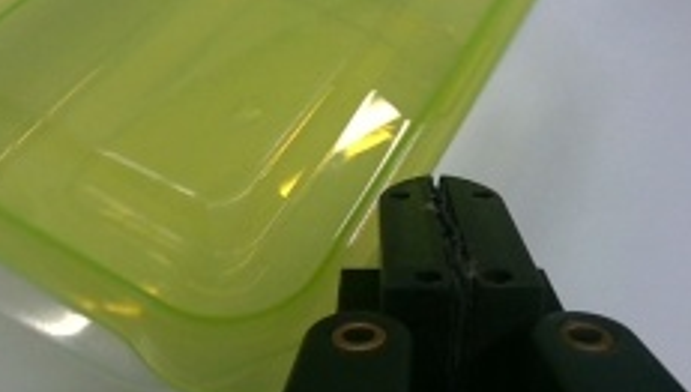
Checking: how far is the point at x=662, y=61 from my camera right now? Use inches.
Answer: 8.0in
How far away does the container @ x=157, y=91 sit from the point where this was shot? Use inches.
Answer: 7.0in
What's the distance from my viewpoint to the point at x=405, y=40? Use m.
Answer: 0.195m
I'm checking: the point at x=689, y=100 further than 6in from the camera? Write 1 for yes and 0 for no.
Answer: 1
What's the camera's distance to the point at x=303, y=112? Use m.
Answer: 0.177m
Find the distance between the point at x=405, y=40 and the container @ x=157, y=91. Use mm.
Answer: 73mm
